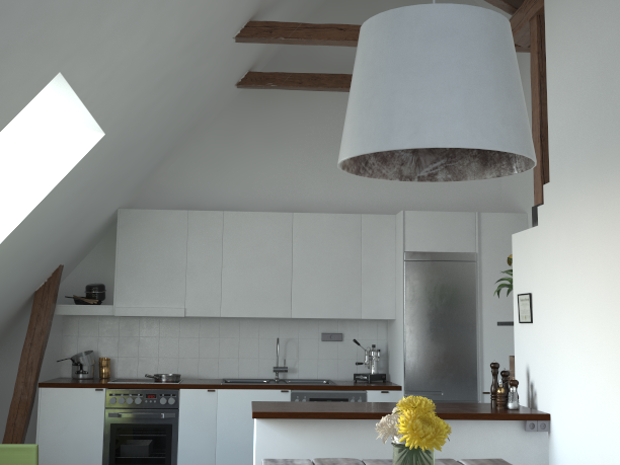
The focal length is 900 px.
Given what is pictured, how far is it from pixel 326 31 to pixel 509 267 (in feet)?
8.38

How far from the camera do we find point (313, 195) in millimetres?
8282

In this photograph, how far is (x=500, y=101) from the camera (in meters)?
2.94

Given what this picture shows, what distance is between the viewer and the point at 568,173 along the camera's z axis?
4861 millimetres

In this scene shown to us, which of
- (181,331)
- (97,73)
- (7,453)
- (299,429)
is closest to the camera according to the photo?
(97,73)

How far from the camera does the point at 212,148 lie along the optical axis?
8267mm

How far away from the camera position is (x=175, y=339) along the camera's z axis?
8.06 metres

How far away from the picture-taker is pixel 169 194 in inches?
322

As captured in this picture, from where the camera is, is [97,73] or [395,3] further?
[395,3]

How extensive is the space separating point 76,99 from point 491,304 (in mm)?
4094

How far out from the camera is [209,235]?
7.72 meters

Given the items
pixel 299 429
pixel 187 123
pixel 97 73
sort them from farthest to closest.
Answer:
pixel 187 123 → pixel 299 429 → pixel 97 73

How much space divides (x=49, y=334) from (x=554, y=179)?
4467 millimetres

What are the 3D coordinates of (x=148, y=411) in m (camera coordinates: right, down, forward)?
(-1.29, 1.43, 7.26)

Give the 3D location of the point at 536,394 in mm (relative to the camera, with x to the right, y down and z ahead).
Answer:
(1342, 958, 5386)

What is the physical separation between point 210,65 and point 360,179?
221 cm

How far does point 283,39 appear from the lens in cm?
660

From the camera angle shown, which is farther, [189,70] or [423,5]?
[189,70]

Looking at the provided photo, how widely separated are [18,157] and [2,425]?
3193mm

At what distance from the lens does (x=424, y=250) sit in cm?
754

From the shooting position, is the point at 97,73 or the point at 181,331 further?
the point at 181,331

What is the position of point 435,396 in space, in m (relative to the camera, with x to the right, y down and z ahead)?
(1.02, 1.33, 7.40)

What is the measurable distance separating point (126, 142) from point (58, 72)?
2.01m
